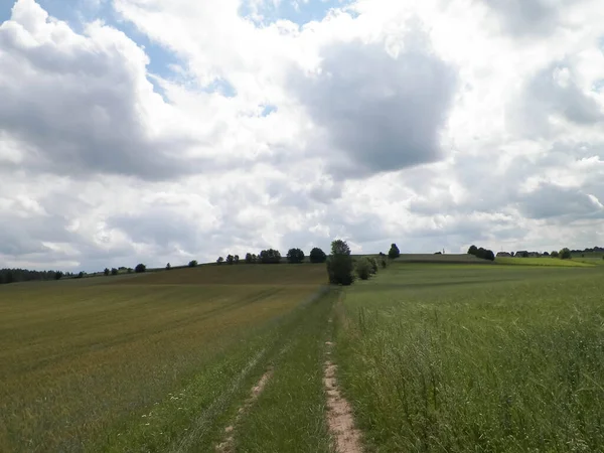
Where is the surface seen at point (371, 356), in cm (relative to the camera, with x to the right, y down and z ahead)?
(185, 345, 1235)

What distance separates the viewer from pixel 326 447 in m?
7.54

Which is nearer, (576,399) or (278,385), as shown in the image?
(576,399)

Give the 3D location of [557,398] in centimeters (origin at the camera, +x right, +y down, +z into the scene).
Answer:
(295, 199, 540)

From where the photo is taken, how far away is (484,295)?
81.1 feet

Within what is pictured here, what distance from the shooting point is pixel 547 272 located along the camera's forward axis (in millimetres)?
73875

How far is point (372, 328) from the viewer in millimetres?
17094

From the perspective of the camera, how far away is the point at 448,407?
6.58 meters

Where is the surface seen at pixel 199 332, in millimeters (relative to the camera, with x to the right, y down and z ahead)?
(-5872, 6103, 26812)

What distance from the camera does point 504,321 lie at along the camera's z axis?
11.6 m

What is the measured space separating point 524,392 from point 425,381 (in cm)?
186

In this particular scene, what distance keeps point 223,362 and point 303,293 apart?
50058 millimetres

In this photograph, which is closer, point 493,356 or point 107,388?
point 493,356

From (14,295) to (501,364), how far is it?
8953cm

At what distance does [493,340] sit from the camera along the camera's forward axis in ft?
29.3

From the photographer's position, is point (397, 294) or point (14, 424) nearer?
point (14, 424)

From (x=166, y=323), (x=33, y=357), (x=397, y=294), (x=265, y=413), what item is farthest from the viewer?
(x=397, y=294)

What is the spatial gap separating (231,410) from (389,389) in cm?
385

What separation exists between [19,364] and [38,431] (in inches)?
447

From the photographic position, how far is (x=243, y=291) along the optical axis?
74875mm

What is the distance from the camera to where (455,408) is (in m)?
6.38

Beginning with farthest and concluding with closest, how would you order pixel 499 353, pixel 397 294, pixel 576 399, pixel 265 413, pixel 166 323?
pixel 397 294
pixel 166 323
pixel 265 413
pixel 499 353
pixel 576 399

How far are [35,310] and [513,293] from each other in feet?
160
